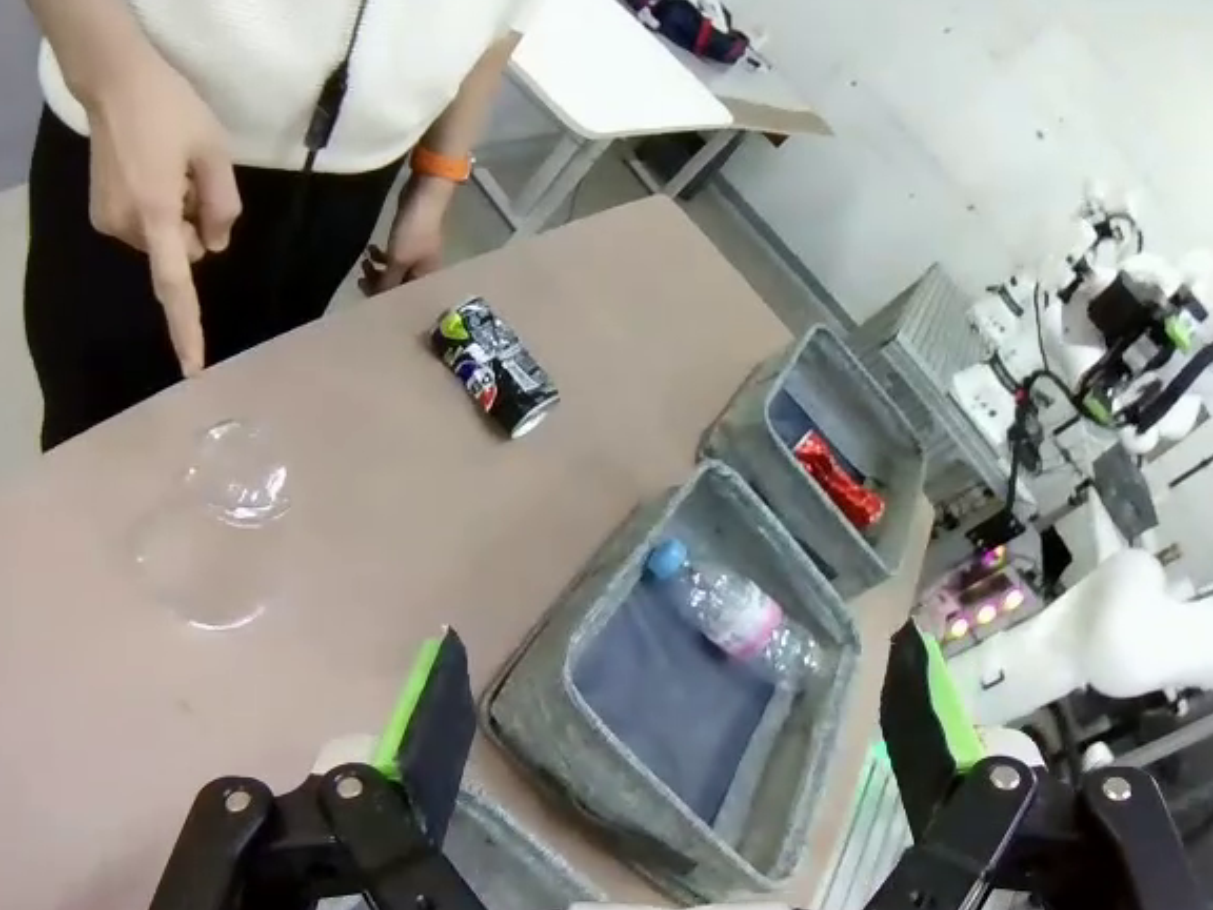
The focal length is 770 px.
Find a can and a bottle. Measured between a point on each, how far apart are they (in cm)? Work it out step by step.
Can: at (481, 348), depth ≈ 58.5 cm
Bottle: at (719, 601), depth ≈ 58.8 cm
Offset in the image plane ≈ 27.1 cm
Depth offset = 58.8 − 58.5 = 0.3 cm
Distance = √(offset in the image plane² + depth offset²) = √(27.1² + 0.3²) = 27.1 cm
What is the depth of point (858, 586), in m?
0.73
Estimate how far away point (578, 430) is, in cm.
65.5
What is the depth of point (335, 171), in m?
0.53
